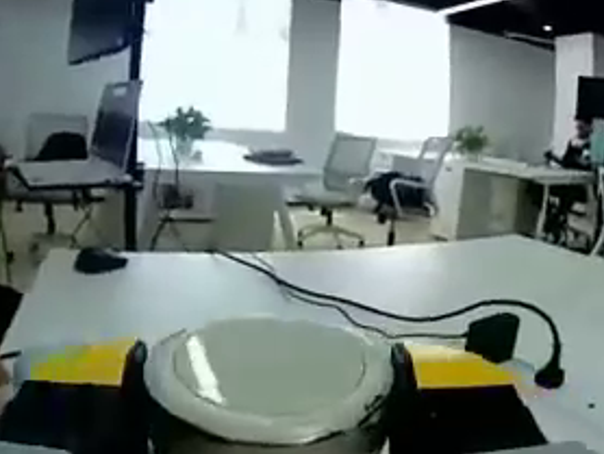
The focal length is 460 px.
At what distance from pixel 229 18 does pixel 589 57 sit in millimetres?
4530

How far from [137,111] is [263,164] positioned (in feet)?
5.729

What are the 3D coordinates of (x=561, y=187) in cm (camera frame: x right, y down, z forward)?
(240.5, -25.6, 375.4)

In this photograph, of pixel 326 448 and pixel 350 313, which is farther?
pixel 350 313

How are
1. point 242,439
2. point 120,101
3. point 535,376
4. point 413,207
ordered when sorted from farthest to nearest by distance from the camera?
point 413,207 → point 120,101 → point 535,376 → point 242,439

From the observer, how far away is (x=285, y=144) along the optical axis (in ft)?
16.916

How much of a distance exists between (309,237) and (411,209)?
0.932 meters

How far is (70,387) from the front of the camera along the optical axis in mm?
81

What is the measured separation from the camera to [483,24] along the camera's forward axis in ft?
17.790

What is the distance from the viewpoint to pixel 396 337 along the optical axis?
61.5cm

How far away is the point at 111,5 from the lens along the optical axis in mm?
1050

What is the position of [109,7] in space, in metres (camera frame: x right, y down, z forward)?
(-0.521, -0.583, 1.059)

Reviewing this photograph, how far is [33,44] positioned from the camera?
3.782m

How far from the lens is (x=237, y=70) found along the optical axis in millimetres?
4808

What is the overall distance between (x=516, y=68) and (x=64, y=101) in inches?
222.57

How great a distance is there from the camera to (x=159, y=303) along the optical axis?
657 millimetres

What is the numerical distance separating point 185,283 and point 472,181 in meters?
3.549

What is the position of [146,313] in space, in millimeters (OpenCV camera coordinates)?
(-214, 128, 614)

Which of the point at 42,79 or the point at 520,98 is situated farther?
the point at 520,98

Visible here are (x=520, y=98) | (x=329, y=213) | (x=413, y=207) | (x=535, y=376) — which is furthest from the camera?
(x=520, y=98)

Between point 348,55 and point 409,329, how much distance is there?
508.4cm

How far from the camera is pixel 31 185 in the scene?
0.944 metres

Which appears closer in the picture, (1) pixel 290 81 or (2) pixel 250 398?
(2) pixel 250 398
